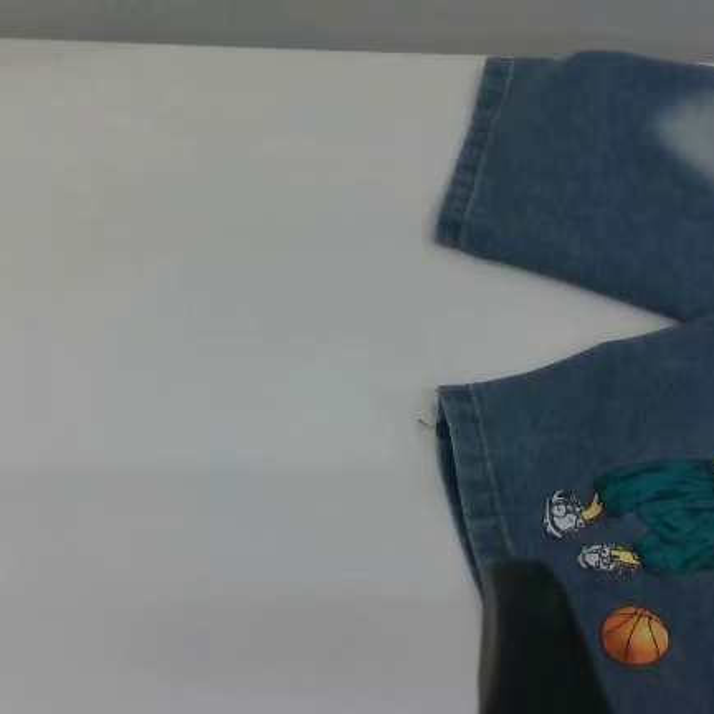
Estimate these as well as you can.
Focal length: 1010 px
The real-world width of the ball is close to 1 inch.
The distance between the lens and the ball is 17 inches.
